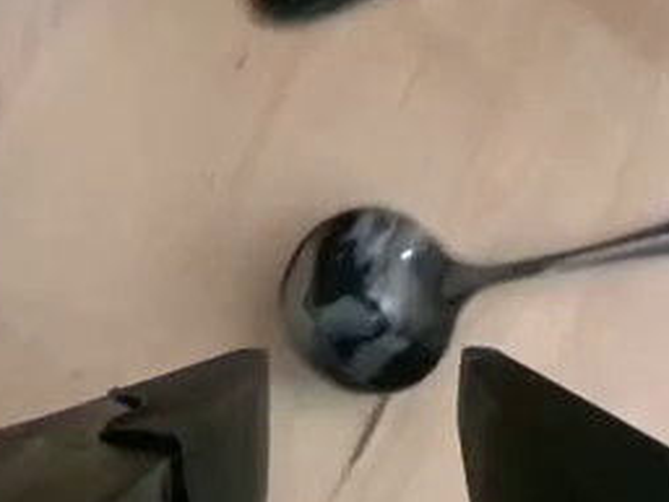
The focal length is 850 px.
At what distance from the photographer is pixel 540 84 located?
0.220m

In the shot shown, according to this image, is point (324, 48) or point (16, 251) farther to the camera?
point (324, 48)

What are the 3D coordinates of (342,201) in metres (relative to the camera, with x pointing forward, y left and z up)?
(0.186, -0.001, 0.011)

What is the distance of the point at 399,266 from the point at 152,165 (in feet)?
0.176

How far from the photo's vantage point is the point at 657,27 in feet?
0.803

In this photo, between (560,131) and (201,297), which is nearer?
(201,297)

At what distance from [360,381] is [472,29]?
0.097 metres

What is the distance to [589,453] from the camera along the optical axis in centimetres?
7.6

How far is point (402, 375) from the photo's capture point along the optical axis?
0.172 meters

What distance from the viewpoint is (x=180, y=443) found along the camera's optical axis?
0.071 meters

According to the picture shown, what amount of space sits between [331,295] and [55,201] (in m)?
0.055

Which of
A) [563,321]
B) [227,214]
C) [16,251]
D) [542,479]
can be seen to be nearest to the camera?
[542,479]

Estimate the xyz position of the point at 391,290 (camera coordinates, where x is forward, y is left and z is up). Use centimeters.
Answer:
(16.9, -1.1, -0.8)

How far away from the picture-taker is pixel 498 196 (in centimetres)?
20.8

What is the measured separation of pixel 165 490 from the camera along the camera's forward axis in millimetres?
63

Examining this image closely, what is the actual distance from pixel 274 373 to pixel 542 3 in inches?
4.83

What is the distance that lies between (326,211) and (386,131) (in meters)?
0.025

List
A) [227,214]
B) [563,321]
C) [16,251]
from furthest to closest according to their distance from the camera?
[563,321], [227,214], [16,251]

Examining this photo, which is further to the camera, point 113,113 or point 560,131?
point 560,131

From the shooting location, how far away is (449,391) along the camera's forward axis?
0.194 m

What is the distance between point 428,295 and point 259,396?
0.092 meters

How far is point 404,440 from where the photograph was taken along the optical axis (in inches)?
7.34

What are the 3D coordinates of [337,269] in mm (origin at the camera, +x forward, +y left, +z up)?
(161, 0, -3)
